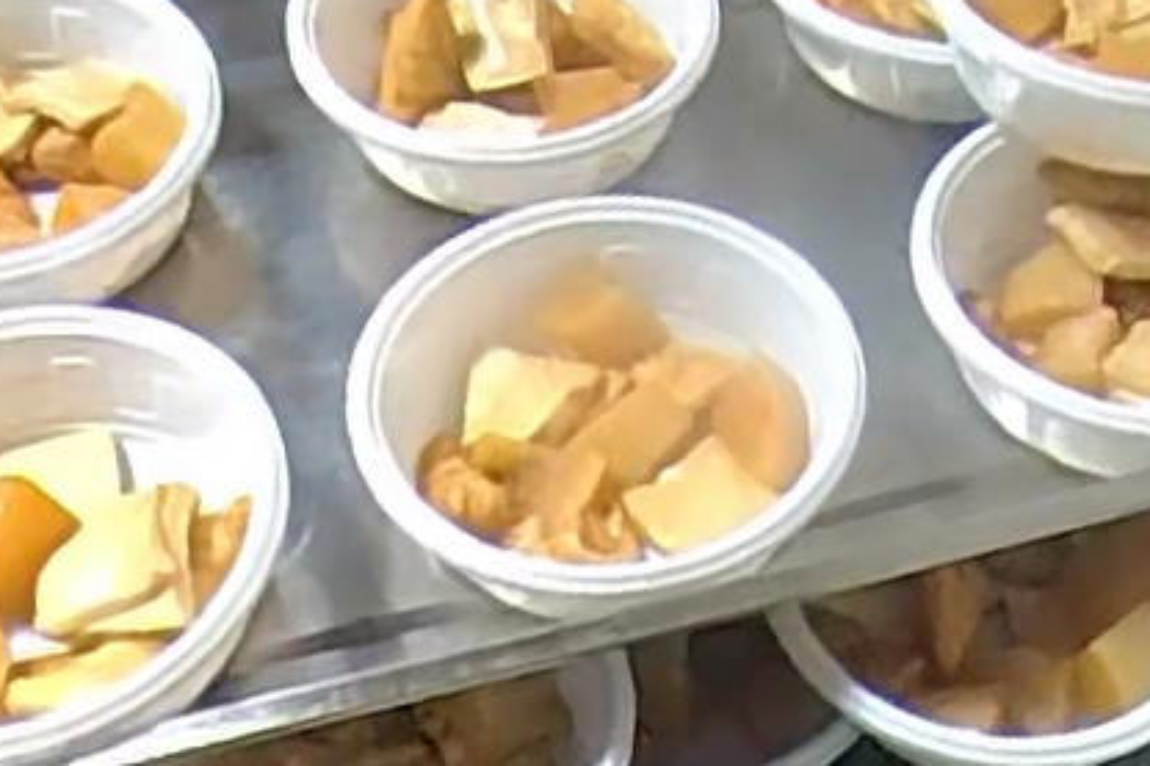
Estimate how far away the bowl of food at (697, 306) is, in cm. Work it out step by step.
Edges: (346, 406), (867, 406)
Actual size ≈ 17.8 cm
Apparent size = 867 − 346 = 521 px
Focal length ≈ 1750 px
Distance from the camera = focal length × actual size / apparent size = 1750 × 17.8 / 521 = 59.8 cm
